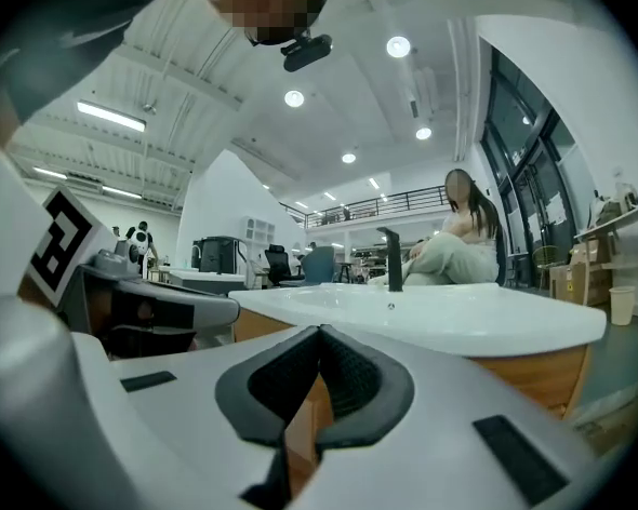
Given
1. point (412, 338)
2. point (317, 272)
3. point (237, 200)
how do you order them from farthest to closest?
point (237, 200) → point (317, 272) → point (412, 338)

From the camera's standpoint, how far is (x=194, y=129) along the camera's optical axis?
173.3cm

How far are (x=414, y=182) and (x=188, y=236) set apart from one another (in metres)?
7.037

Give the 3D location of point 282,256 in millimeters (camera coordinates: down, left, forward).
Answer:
(35, 713, 3165)

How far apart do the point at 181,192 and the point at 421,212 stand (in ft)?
23.652

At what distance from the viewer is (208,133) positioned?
6.176ft

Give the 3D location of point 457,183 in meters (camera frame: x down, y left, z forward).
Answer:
(-0.461, -0.919, 0.813)

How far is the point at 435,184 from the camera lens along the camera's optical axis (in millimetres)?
4832

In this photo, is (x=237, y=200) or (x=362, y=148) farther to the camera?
(x=362, y=148)

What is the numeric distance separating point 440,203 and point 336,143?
4.417 metres

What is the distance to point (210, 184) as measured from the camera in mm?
2906

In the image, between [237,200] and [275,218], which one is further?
[275,218]

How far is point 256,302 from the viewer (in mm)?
301

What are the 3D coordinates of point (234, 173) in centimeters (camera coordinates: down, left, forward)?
(-202.1, 214.5, 353.1)

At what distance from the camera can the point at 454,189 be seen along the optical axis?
839mm

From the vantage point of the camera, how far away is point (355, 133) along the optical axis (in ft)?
15.698

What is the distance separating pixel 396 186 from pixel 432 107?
311.9 cm

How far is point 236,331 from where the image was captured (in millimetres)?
343

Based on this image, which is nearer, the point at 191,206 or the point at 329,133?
the point at 191,206

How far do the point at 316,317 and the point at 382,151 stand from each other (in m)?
7.093

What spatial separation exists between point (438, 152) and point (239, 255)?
282.54 inches

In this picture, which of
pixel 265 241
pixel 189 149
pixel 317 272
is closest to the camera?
pixel 317 272

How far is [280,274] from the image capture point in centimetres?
279.4
